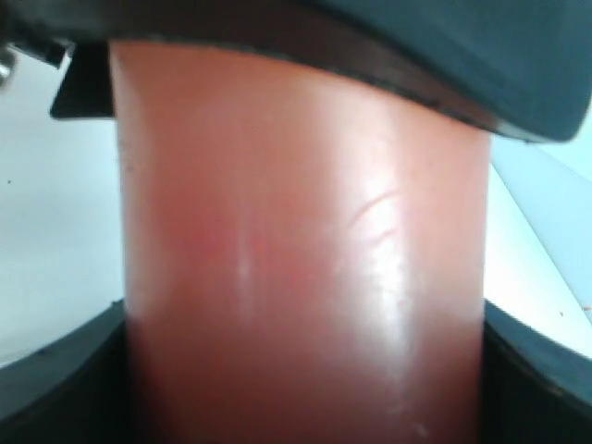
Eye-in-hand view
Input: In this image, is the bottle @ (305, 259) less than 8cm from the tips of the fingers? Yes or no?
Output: yes
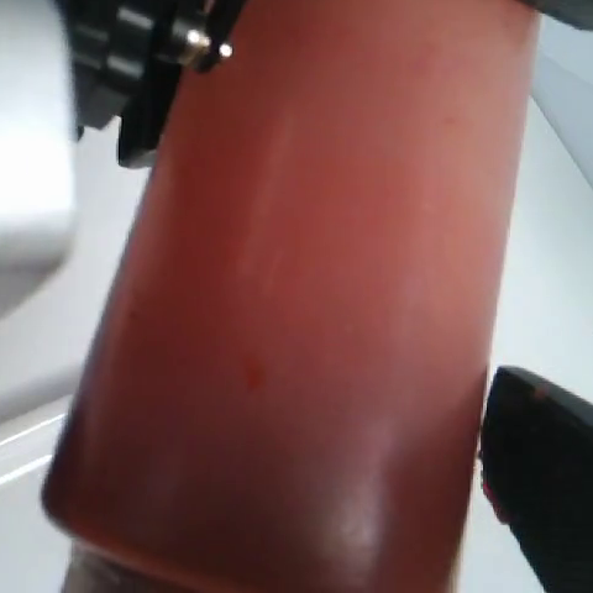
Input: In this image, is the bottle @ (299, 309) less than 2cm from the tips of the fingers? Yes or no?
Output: no
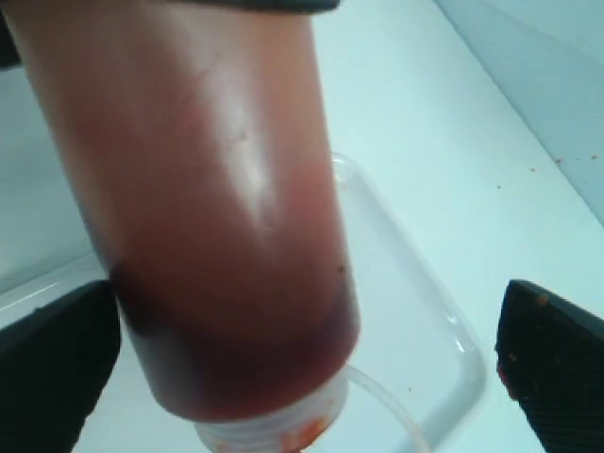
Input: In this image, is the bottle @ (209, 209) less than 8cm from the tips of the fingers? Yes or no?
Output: yes
